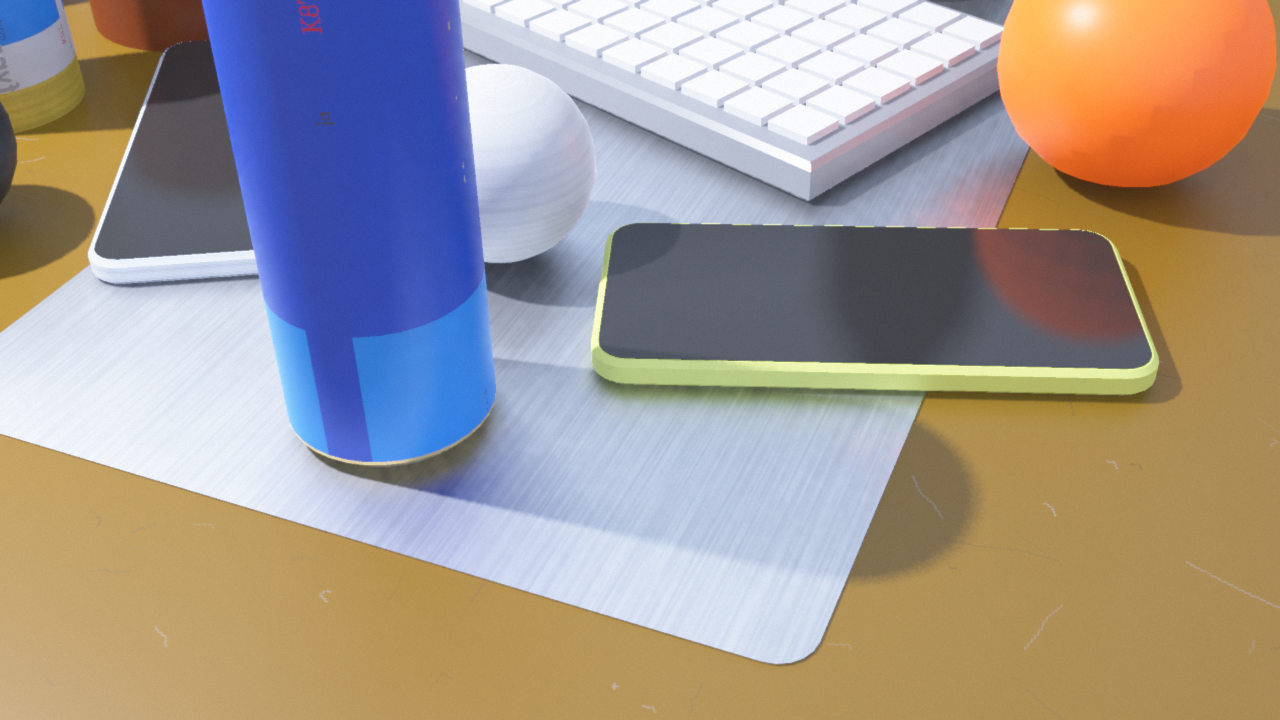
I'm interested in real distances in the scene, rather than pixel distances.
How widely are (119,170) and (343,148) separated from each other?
0.643 feet

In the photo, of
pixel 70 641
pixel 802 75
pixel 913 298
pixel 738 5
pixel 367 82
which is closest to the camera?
pixel 367 82

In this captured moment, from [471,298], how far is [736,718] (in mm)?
116

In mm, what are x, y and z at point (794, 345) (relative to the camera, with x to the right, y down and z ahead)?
(40, -4, 381)

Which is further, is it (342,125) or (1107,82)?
(1107,82)

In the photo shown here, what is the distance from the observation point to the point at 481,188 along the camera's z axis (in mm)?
394

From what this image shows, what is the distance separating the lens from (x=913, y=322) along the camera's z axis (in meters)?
0.388

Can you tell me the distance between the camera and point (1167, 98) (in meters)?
0.413

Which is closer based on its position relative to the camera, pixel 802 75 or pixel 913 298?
pixel 913 298

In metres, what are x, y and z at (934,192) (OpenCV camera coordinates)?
(0.093, -0.053, 0.459)

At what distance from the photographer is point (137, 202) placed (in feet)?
1.464

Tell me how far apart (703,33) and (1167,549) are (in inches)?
10.55

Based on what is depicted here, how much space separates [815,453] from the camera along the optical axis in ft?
1.177

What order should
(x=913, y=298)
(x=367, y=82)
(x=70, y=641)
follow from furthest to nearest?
(x=913, y=298) → (x=70, y=641) → (x=367, y=82)

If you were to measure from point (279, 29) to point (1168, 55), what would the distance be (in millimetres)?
253

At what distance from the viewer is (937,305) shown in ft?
1.295

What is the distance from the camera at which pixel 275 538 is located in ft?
1.110

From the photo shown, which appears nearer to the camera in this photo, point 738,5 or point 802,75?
point 802,75

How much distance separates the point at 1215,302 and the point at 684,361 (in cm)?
15.5

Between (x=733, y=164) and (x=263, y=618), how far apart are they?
0.735 ft

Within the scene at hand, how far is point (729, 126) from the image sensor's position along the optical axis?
18.41 inches

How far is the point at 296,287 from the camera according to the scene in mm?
324

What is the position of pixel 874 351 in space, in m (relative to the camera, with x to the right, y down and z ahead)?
(0.061, -0.002, 0.378)
